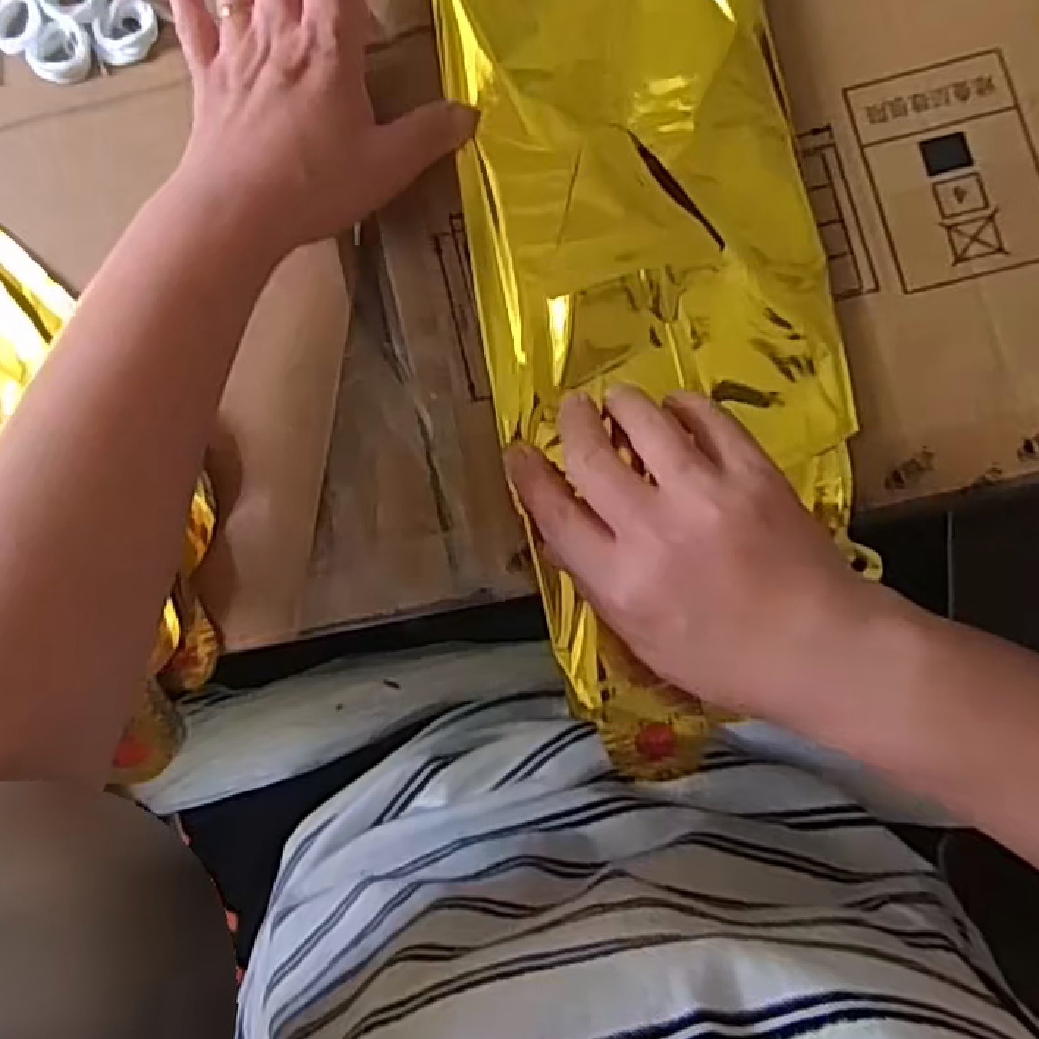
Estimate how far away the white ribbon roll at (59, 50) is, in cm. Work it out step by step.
Endpoints: (24, 53), (93, 53)
True span ≈ 3.1 cm
Span in the image = 93 − 24 = 69 px
Focal length ≈ 900 px
Depth = focal length × true span ÷ span in the image = 900 × 3.1 ÷ 69 = 40.4 cm
